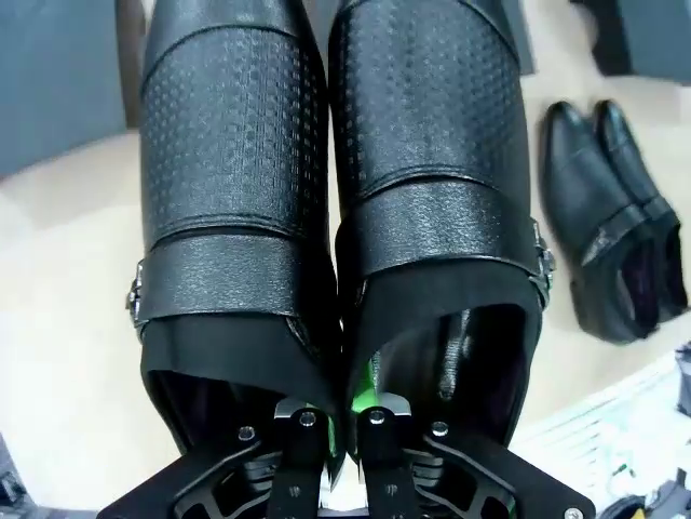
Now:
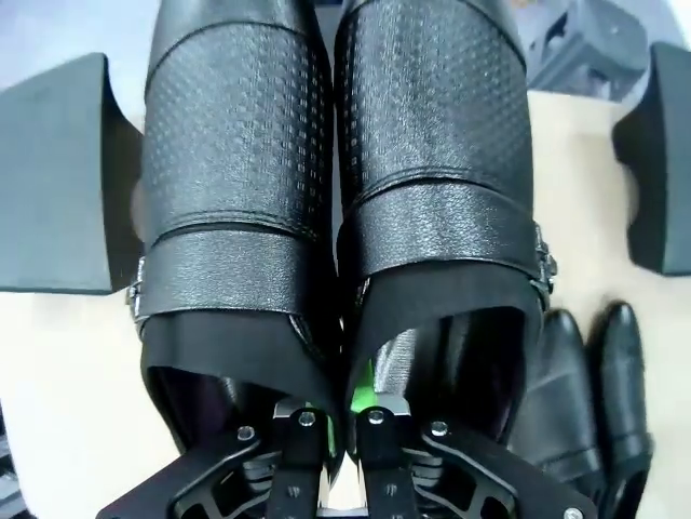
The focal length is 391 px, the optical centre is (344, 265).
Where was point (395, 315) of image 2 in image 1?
moved
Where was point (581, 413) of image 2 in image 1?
[607, 183]
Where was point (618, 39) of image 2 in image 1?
out of view
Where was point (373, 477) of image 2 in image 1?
on the gripper
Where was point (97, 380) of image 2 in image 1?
[98, 269]
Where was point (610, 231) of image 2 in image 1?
[577, 56]
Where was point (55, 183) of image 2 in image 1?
[55, 37]
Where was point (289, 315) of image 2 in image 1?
moved
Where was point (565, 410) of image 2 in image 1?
[593, 182]
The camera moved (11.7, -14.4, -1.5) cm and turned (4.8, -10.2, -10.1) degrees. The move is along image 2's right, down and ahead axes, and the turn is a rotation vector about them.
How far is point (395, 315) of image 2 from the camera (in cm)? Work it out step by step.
Match in image 1: it moved, so can't triangulate
Depth by eye ≈ 10.5 cm
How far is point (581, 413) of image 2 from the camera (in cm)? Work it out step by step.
Match in image 1: (607, 183)
Lens distortion: too large to triangulate
Depth by eye ≈ 30.2 cm
